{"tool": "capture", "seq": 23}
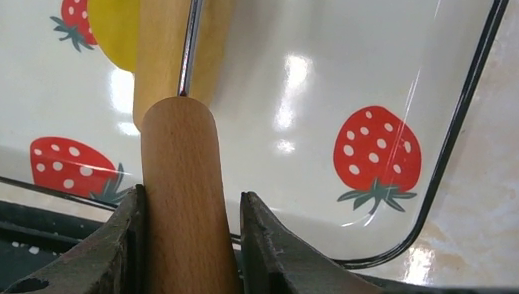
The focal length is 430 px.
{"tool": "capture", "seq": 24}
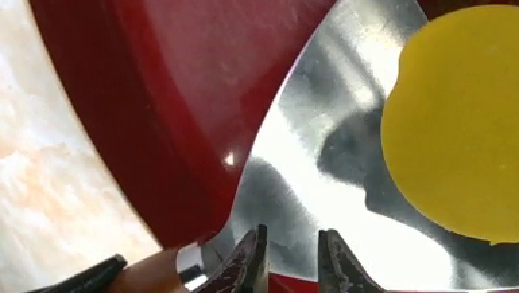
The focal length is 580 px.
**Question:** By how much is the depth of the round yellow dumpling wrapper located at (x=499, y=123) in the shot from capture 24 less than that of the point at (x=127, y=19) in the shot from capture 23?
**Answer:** 9 cm

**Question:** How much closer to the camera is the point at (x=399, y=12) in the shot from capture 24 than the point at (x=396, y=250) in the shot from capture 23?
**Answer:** 13 cm

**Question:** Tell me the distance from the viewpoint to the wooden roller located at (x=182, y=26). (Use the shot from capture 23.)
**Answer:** approximately 17 cm

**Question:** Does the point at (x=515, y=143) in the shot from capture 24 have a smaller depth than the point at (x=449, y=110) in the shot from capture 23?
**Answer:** yes

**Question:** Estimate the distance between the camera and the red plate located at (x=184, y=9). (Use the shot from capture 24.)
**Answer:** approximately 20 cm

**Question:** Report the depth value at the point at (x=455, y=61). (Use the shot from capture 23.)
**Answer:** approximately 21 cm

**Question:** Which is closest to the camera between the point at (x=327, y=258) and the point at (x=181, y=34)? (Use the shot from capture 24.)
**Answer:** the point at (x=327, y=258)

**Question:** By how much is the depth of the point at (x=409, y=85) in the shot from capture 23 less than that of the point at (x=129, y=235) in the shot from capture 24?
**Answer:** 10 cm

